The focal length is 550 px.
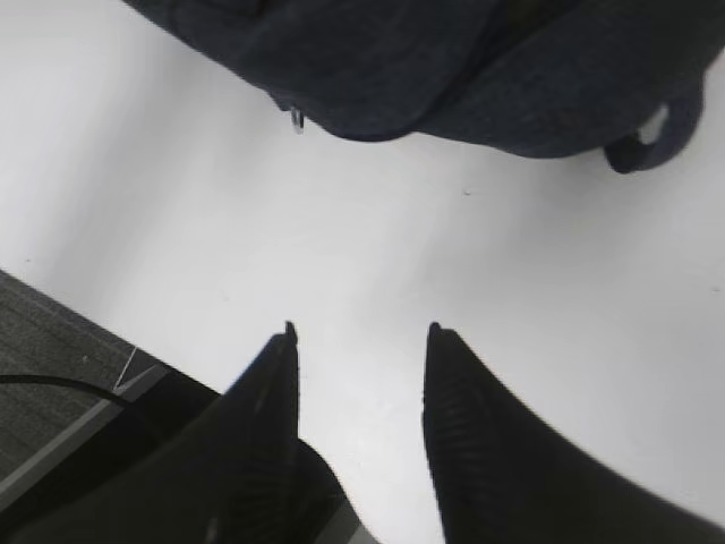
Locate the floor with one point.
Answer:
(67, 373)

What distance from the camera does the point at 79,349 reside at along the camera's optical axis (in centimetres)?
112.6

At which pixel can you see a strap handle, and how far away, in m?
(657,130), 0.186 m

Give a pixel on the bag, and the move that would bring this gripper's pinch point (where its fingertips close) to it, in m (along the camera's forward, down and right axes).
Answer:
[453,68], offset (0.019, -0.071, 0.023)

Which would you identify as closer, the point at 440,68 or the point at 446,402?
the point at 446,402

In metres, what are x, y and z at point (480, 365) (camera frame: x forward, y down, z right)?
(0.100, 0.021, 0.021)

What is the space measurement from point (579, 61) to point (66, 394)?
4.009 ft

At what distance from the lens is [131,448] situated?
60.4cm

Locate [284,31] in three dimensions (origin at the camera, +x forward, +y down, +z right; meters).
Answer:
(0.139, -0.055, -0.020)

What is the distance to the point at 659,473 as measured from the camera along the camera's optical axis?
0.24 metres

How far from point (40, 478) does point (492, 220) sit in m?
0.51

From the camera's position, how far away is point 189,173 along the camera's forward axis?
0.30 meters

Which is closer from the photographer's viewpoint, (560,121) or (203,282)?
(560,121)

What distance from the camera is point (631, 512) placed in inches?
2.38

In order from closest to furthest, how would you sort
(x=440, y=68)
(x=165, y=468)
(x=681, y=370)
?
(x=165, y=468) < (x=440, y=68) < (x=681, y=370)

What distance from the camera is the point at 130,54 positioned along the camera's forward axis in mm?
310

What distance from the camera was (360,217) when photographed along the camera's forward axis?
279 mm

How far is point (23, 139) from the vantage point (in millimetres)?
317

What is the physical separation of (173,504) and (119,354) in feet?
3.80

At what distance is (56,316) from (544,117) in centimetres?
120.9
